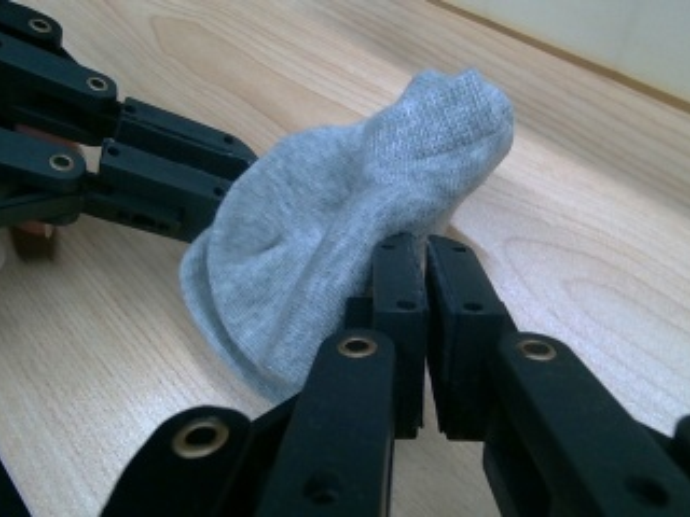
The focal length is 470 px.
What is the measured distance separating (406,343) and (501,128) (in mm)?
46

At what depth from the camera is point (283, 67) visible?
0.651ft

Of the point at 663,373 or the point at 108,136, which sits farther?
the point at 108,136

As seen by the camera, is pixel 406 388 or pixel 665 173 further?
pixel 665 173

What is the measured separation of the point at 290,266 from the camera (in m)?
0.101

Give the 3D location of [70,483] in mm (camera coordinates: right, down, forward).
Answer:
(-69, 57, 124)

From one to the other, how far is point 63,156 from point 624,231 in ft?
0.499

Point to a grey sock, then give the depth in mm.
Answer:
(346, 231), 92 mm

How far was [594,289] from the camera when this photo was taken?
0.126 metres

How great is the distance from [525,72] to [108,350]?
0.173 m

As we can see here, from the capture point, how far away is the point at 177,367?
0.136 metres

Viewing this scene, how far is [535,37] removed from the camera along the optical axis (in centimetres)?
17.7

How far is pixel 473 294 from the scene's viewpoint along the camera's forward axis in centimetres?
7.5

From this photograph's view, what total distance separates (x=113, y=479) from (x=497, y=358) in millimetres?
106

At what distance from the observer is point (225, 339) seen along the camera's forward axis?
10.7 centimetres

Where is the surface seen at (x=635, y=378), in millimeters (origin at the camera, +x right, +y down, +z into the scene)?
(73, 30, 113)

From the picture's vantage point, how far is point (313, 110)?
18.2cm

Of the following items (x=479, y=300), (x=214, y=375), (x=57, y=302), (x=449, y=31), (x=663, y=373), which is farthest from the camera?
(x=449, y=31)
